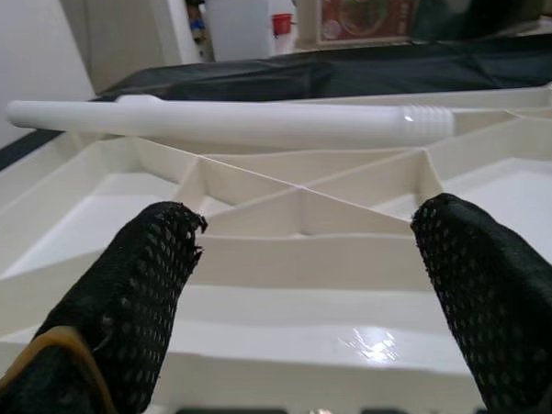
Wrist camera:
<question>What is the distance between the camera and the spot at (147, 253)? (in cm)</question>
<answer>About 7.3cm from the camera.</answer>
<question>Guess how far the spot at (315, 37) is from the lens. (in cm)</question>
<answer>76.5cm.</answer>
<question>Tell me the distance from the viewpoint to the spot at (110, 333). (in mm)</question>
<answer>Around 60mm.</answer>
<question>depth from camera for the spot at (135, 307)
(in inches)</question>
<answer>2.6in or so.</answer>
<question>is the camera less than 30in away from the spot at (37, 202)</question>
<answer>yes</answer>
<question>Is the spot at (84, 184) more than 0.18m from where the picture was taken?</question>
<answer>yes</answer>
